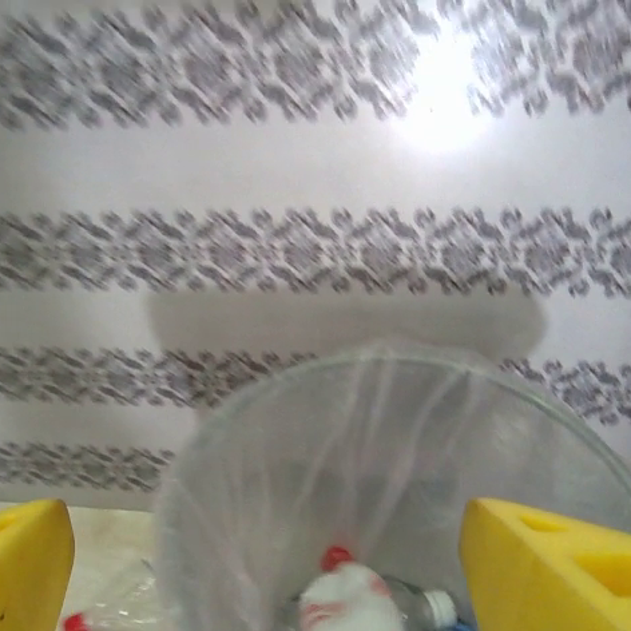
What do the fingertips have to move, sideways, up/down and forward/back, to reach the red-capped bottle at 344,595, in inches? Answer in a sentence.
Travel 2.5 in right, 11.8 in down and 8.3 in forward.
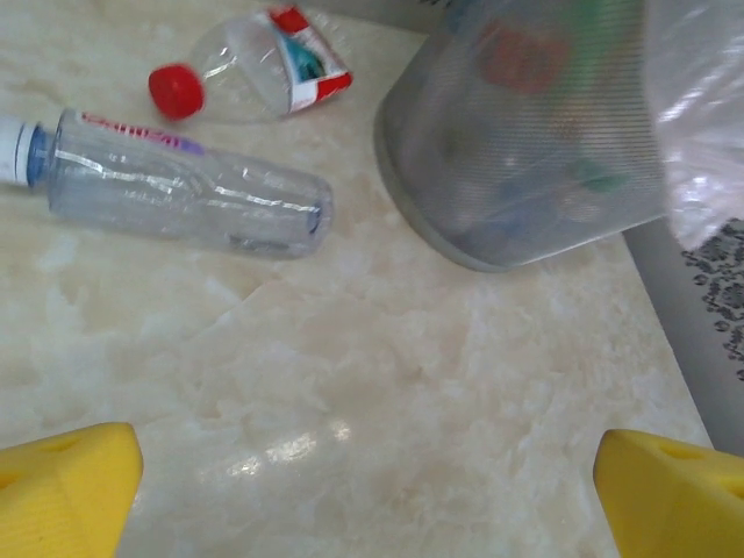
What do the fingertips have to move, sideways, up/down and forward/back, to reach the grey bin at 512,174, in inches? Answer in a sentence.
Travel 3.8 in right, 0.1 in up and 9.5 in forward.
